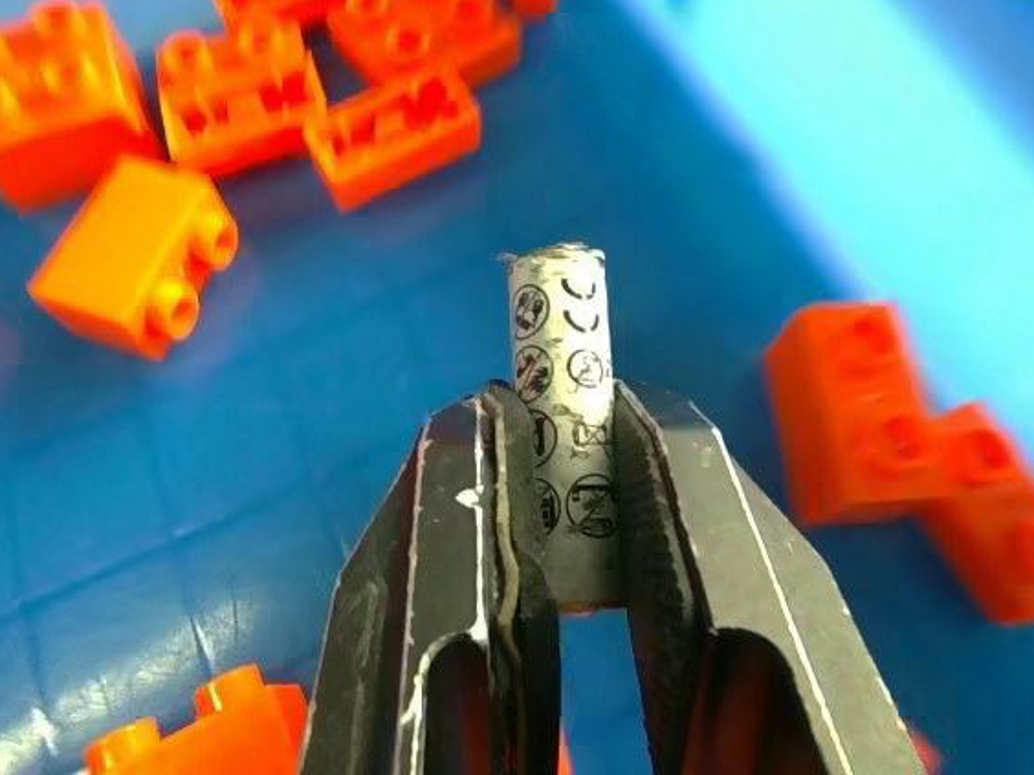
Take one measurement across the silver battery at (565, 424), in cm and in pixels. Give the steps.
Real size ≈ 4.5 cm
Edges: (556, 246), (576, 608)
Apparent size = √((576 − 556)² + (608 − 246)²) = 363 px
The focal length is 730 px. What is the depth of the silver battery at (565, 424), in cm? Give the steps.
Depth = focal length × real size / apparent size = 730 × 4.5 / 363 = 9.0 cm
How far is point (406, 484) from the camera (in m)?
0.072
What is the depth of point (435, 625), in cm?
5.7
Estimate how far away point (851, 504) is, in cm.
10.7
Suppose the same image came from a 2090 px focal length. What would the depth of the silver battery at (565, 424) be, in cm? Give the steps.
Depth = focal length × real size / apparent size = 2090 × 4.5 / 363 = 25.9 cm
